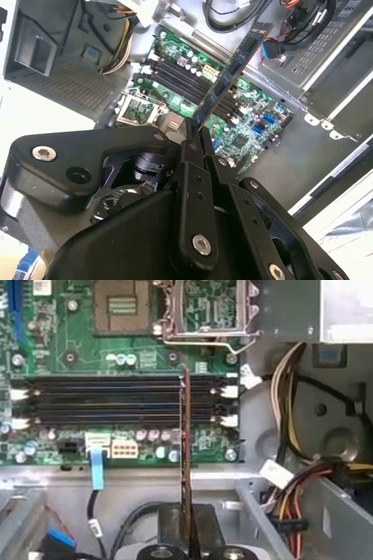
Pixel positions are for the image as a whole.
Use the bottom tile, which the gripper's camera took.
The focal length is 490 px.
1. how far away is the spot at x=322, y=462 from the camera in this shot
About 13.2 in
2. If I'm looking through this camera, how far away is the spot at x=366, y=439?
About 15.5 in
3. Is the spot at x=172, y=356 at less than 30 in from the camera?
Yes
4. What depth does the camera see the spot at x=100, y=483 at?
About 14.1 in
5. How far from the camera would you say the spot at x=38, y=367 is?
About 14.0 in
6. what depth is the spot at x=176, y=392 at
About 14.1 in
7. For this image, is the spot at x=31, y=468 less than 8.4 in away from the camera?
No
